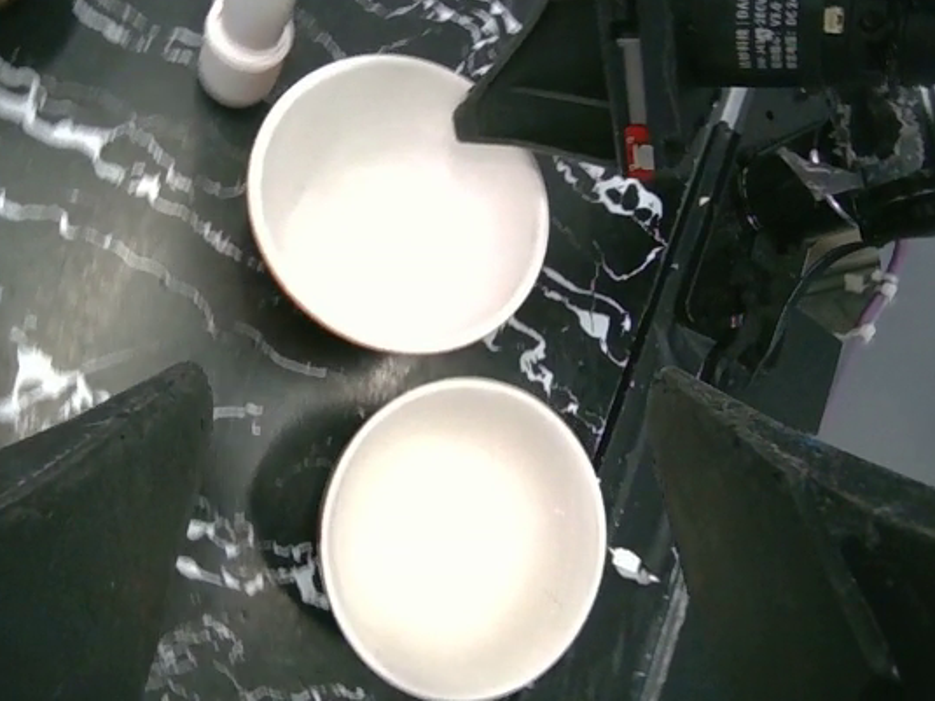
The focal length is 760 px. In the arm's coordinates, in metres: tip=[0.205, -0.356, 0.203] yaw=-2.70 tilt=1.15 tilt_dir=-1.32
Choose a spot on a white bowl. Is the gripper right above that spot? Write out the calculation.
White bowl: at (399, 212)
Spot straight below the gripper: (254, 427)
Gap right in the picture ≈ 0.051 m
Gap up in the picture ≈ 0.092 m
Picture right, in the arm's axes = (cos(yaw), sin(yaw)) = (cos(-2.70), sin(-2.70)) = (-0.904, -0.427)
Picture up, in the arm's axes = (-sin(yaw), cos(yaw)) = (0.427, -0.904)
Move = gap right × picture right + gap up × picture up = 0.051 × (-0.904, -0.427) + 0.092 × (0.427, -0.904) = (-0.007, -0.105) m
Target = tip + move = (0.205, -0.356) + (-0.007, -0.105) = (0.198, -0.461) m
Distance to move = √((-0.007)² + (-0.105)²) = 0.105 m
Lined up (within 0.02 m)? 0.105 ≥ 0.02, so no
